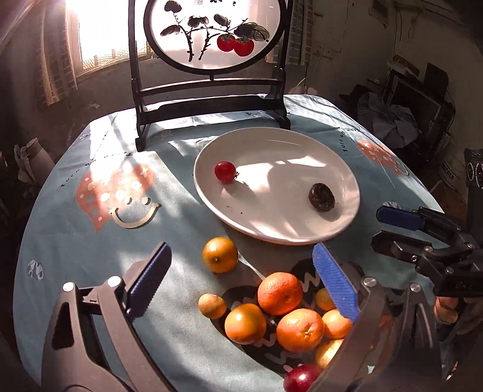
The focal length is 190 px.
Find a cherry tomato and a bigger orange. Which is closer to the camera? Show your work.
Cherry tomato: at (225, 171), depth ≈ 26.4 cm
Bigger orange: at (279, 293), depth ≈ 14.8 cm
Comparison: 14.8 < 26.4
Closer to the camera: bigger orange
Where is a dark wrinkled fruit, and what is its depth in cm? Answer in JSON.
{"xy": [321, 196], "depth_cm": 24.1}
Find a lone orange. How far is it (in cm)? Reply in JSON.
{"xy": [219, 254], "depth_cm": 17.0}
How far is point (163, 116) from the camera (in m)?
0.381
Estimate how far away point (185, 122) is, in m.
0.429
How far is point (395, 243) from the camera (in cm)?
9.9
